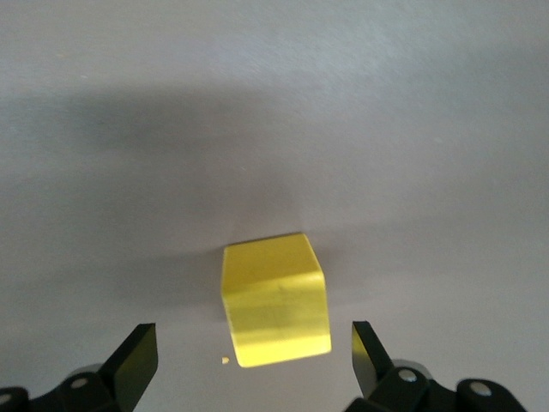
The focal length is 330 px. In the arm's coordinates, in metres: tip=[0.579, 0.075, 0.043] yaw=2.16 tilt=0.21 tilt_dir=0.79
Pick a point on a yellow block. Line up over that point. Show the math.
Yellow block: pixel (273, 287)
Going straight down, the gripper lands at: (254, 328)
Error right in the picture ≈ 0.010 m
Error up in the picture ≈ 0.024 m
Picture right, in the arm's axes = (cos(yaw), sin(yaw)) = (cos(2.16), sin(2.16)) = (-0.556, 0.831)
Picture up, in the arm's axes = (-sin(yaw), cos(yaw)) = (-0.831, -0.556)
Move = error right × picture right + error up × picture up = 0.010 × (-0.556, 0.831) + 0.024 × (-0.831, -0.556) = (-0.026, -0.005) m
New position = tip + move = (0.579, 0.075) + (-0.026, -0.005) = (0.553, 0.070) m
Distance to move = √((-0.026)² + (-0.005)²) = 0.026 m
Already lined up (within 0.02 m)? 0.026 ≥ 0.02, so no
